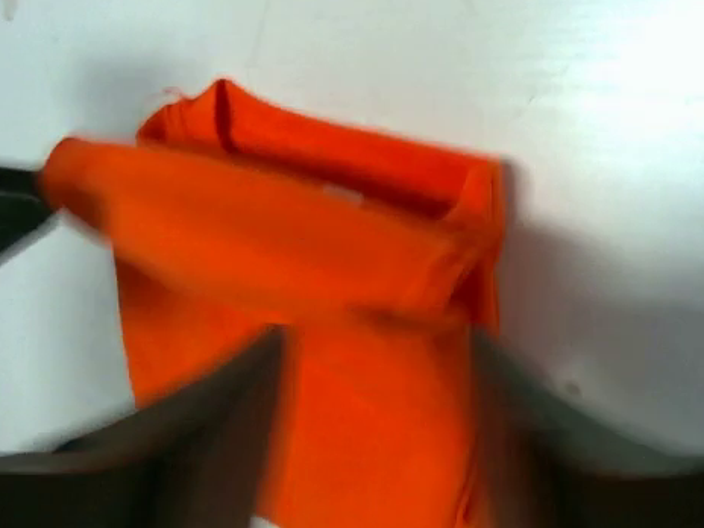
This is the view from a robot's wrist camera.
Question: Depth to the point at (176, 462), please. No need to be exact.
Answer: 72 mm

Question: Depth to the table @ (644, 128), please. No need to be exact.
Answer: 183 mm

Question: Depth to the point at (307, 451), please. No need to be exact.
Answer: 269 mm

